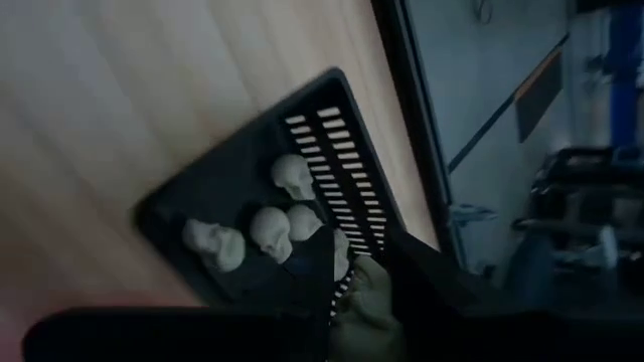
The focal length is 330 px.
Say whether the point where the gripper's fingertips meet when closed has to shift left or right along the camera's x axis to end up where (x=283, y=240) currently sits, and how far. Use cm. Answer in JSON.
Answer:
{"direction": "left", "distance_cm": 3.4}

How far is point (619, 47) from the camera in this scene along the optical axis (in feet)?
11.196

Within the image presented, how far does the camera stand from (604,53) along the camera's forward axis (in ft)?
11.467

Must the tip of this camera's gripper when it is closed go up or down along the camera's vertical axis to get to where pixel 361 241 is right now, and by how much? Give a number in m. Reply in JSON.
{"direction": "down", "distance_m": 0.023}

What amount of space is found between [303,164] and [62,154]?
0.372 feet

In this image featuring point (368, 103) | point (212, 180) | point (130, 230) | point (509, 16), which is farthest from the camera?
point (509, 16)

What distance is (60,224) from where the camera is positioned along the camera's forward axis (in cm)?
13.3

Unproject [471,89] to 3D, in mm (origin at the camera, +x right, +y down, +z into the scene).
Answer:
(1058, -668, 2335)

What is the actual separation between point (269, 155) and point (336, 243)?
76 mm

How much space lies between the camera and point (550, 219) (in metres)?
3.244

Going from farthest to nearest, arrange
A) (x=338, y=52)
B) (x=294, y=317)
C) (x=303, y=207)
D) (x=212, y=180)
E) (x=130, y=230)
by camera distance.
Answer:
(x=338, y=52) > (x=303, y=207) > (x=212, y=180) > (x=130, y=230) > (x=294, y=317)

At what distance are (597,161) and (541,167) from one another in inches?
18.97

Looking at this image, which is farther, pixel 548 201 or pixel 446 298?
pixel 548 201

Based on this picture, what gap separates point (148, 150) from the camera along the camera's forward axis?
0.504 feet

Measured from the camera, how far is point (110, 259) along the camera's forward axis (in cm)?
14.6

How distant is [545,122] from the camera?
3633mm

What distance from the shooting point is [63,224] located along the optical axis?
13.4 centimetres

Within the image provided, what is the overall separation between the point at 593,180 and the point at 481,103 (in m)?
1.840

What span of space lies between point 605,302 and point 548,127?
2530 millimetres

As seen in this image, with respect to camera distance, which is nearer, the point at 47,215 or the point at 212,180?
the point at 47,215

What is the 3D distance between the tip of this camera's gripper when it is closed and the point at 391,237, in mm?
17

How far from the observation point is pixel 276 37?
19.7 centimetres

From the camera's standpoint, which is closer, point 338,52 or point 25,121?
point 25,121

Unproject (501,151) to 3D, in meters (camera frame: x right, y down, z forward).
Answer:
(1.534, -0.276, 2.810)

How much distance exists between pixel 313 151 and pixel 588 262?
279.4 centimetres

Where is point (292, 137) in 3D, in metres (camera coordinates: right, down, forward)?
(-0.019, -0.028, 0.200)

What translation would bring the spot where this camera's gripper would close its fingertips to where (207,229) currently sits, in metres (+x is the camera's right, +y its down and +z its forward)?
(-0.066, 0.004, 0.049)
